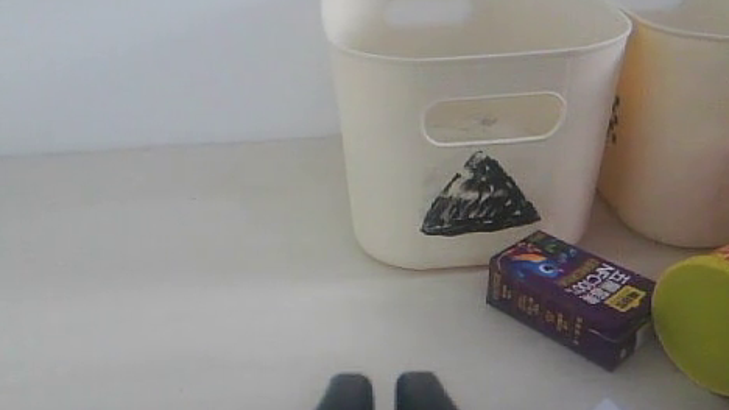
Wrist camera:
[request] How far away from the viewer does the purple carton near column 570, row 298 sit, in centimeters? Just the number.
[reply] 40.1
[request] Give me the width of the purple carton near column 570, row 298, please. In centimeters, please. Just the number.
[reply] 5.3
